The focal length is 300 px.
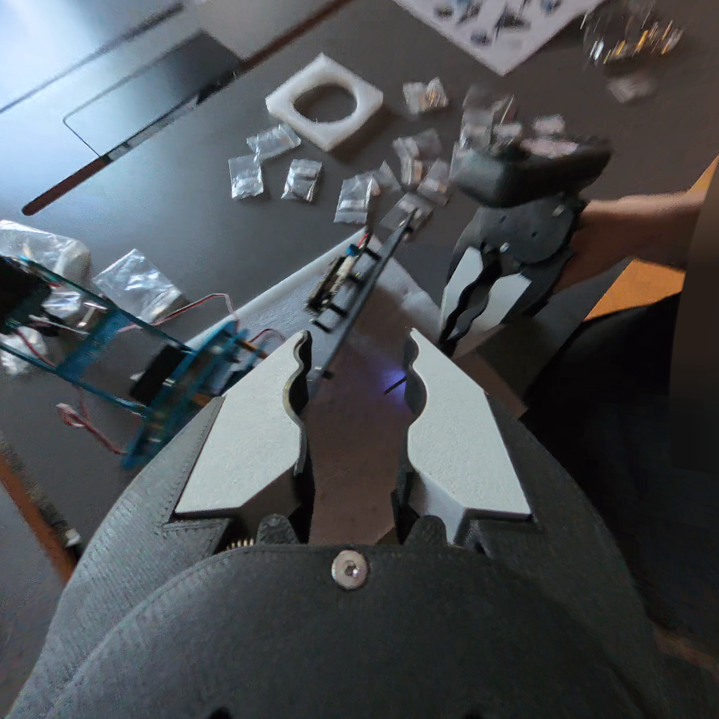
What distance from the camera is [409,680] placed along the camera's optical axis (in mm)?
39

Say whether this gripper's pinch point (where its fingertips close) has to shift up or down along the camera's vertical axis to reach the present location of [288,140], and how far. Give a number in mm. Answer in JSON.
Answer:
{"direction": "up", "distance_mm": 283}

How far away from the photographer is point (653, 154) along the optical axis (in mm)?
411

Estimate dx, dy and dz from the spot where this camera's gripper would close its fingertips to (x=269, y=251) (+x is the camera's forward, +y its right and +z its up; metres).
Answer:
(0.214, -0.109, 0.117)

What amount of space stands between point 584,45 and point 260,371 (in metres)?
0.716

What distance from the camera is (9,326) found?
19.6 centimetres

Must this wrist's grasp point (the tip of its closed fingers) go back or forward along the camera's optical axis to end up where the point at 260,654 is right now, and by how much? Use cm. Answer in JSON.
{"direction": "back", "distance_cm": 11.1}

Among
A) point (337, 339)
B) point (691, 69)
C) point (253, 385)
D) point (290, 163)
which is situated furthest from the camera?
point (691, 69)

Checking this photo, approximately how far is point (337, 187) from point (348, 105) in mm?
143

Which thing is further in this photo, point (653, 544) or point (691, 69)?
point (691, 69)

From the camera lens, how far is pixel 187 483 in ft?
0.224

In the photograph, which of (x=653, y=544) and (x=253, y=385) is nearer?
(x=253, y=385)

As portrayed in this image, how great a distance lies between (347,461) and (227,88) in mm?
547

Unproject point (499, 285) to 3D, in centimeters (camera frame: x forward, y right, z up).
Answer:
(26.4, 12.2, 6.5)

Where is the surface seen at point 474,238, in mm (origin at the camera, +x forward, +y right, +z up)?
(276, 105, 110)

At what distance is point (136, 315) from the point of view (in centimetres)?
33.9

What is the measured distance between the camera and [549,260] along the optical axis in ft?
0.766

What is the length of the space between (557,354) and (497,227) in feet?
0.564

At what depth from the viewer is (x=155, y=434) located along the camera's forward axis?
0.168 meters

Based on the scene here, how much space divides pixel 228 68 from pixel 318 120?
17.2cm

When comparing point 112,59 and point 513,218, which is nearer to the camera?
point 513,218

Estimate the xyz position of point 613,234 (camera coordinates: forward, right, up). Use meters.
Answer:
(0.249, 0.210, 0.103)

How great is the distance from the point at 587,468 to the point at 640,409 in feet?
0.224

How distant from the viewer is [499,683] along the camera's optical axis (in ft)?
0.128

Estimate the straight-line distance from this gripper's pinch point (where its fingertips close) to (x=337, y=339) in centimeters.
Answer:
5.8

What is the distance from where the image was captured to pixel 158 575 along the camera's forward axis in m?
0.053

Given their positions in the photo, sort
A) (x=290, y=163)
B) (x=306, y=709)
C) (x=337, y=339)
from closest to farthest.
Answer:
(x=306, y=709) < (x=337, y=339) < (x=290, y=163)
